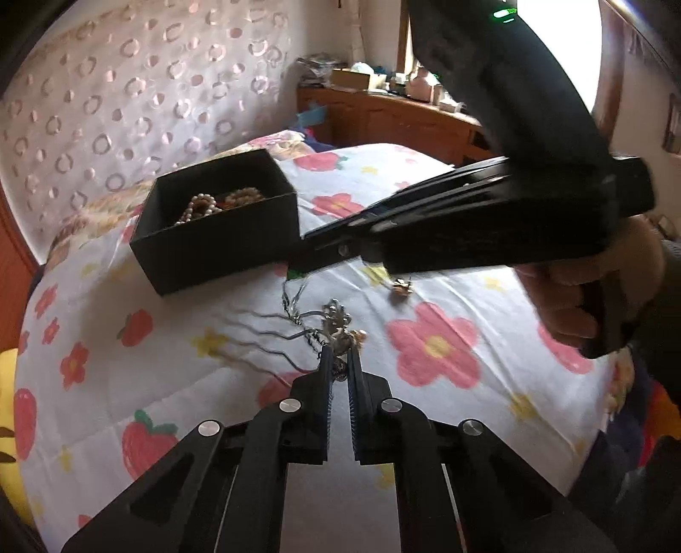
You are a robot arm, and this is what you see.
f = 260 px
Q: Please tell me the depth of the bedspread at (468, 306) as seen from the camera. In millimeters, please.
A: Its depth is about 184 millimeters.
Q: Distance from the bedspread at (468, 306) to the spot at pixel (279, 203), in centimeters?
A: My estimate is 15.8 centimeters.
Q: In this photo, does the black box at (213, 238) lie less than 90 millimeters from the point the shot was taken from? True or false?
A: false
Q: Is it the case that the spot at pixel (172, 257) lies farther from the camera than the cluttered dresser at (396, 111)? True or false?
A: false
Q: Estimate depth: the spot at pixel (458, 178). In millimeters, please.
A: 112 millimeters.
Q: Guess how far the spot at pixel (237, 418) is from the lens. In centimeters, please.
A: About 12.4 centimeters.
